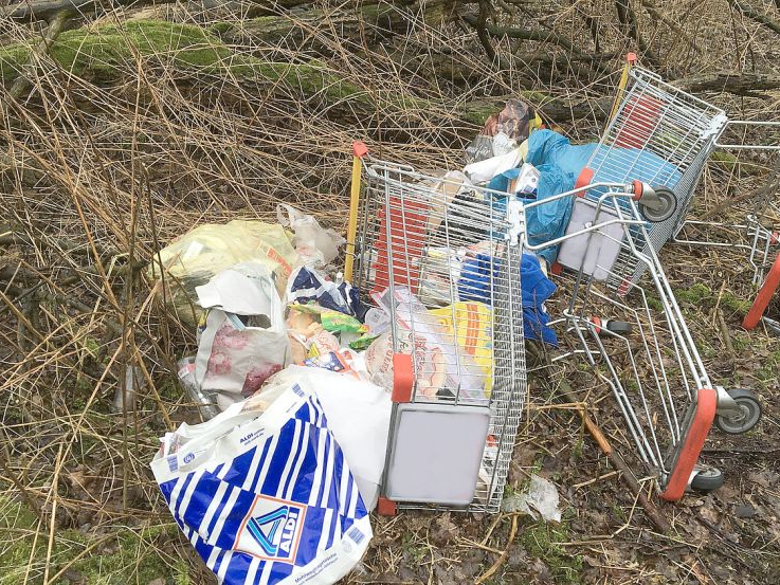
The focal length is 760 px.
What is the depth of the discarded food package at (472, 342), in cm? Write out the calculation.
Endpoints: (430, 309), (490, 396)
Actual size ≈ 42.1 cm
Apparent size = √((490 − 430)² + (396 − 309)²) = 106 px
Distance = focal length × actual size ÷ apparent size = 760 × 42.1 ÷ 106 = 301.8 cm
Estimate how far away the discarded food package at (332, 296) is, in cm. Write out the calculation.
Endpoints: (288, 284), (368, 306)
Actual size ≈ 39.0 cm
Apparent size = √((368 − 288)² + (306 − 284)²) = 83 px
Distance = focal length × actual size ÷ apparent size = 760 × 39.0 ÷ 83 = 357.1 cm
